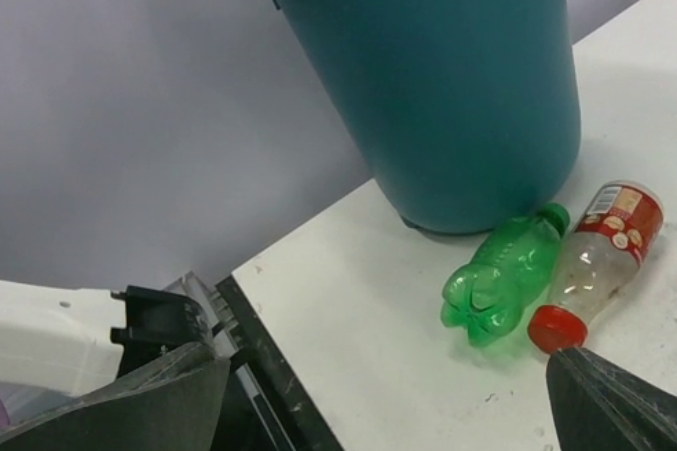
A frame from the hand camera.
Prompt: Which vertical edge of the picture, left or right, is nearest to the green bottle located at (496, 285)?
[A] right
[B] left
Response: A

Prompt: Suppose I mirror this picture across its vertical axis. Would the green bottle located at (496, 285) then appear on the right or left?
[A] right
[B] left
Response: B

